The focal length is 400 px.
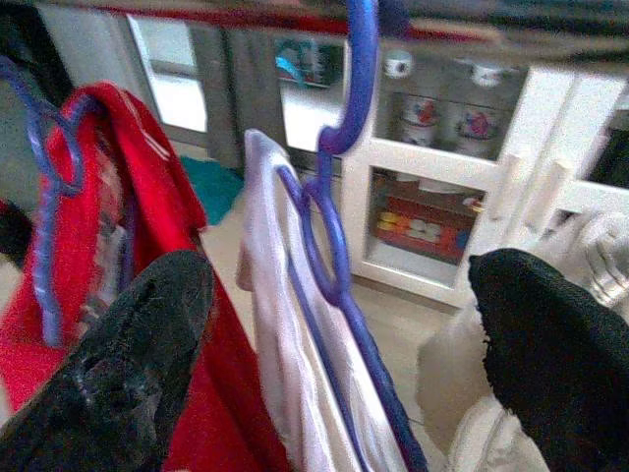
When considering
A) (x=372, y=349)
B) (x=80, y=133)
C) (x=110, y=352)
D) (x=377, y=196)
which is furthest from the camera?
(x=377, y=196)

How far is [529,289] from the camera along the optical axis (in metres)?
0.08

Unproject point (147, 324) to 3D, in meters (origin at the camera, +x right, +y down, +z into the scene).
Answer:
(-0.029, 0.016, 0.069)

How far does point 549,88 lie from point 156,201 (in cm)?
55.9

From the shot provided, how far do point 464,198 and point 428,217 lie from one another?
0.12 m

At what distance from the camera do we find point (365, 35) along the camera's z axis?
76 mm

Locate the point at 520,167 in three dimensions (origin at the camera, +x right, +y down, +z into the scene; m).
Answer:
(0.352, -0.108, 0.676)

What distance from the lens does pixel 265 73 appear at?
3.296 ft

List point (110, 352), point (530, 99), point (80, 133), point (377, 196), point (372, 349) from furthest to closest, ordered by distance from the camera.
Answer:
point (377, 196), point (530, 99), point (80, 133), point (372, 349), point (110, 352)

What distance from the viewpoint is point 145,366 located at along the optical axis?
65 mm

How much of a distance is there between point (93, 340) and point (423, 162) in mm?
785

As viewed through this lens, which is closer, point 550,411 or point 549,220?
point 550,411

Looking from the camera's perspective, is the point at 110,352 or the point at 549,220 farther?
the point at 549,220

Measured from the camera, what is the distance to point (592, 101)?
551 millimetres

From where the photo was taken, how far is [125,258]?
25.3 cm

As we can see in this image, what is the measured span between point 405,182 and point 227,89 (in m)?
0.55

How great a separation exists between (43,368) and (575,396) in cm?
16.5

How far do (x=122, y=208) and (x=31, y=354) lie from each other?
0.14 meters

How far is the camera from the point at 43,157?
6.84 inches

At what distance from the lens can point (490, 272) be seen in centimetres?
9.3

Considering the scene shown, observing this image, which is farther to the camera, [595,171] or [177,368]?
[595,171]

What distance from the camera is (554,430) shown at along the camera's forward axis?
7.1cm

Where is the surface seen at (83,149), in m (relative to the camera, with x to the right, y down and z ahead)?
(-0.140, -0.049, 0.241)
